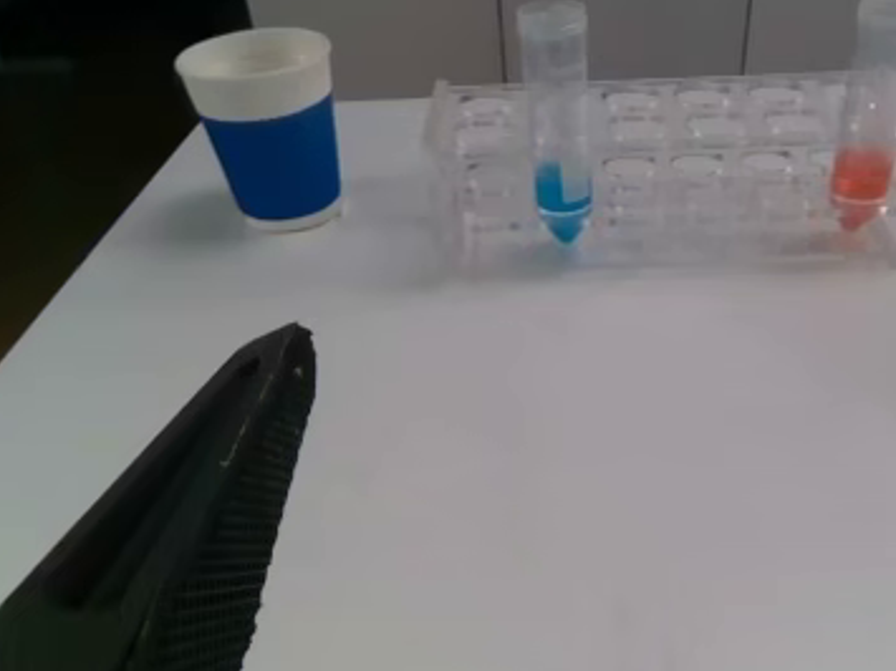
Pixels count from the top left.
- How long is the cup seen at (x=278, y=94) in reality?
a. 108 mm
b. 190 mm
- a
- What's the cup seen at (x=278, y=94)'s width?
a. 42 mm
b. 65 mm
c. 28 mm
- b
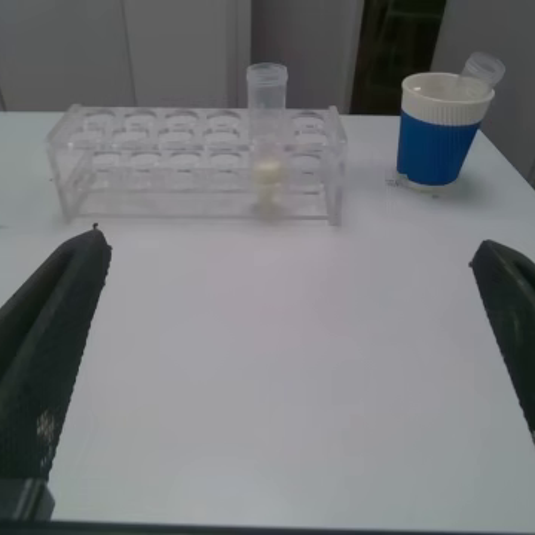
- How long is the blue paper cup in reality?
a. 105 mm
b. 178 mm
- a
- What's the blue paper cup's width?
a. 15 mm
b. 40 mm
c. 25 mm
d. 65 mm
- d
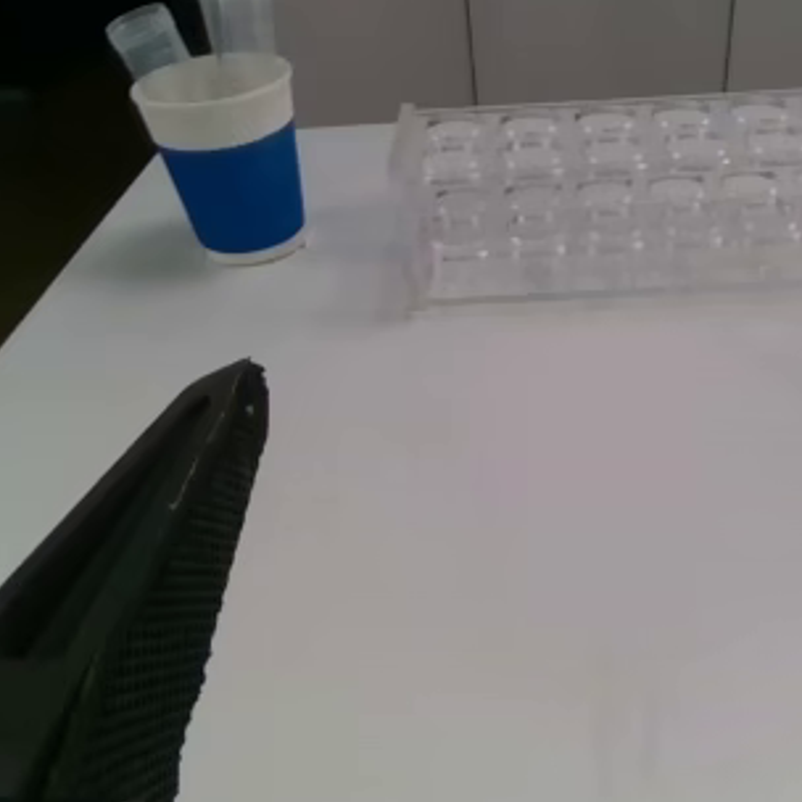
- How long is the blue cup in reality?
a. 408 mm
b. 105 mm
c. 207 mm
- b
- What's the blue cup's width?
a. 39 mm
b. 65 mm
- b
